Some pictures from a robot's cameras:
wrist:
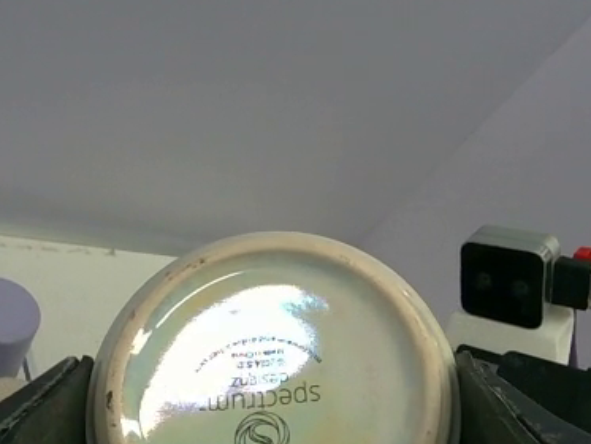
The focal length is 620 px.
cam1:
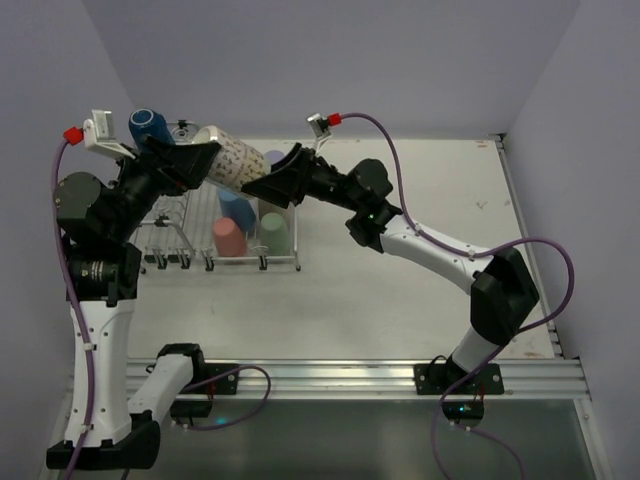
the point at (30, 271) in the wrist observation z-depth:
71.1 cm
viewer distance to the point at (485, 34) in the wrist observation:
87.7 cm
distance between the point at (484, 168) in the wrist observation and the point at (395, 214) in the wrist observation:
18.2 cm
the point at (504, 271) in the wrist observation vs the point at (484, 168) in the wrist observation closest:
the point at (504, 271) in the wrist observation
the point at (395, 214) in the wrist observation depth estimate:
111.1 cm
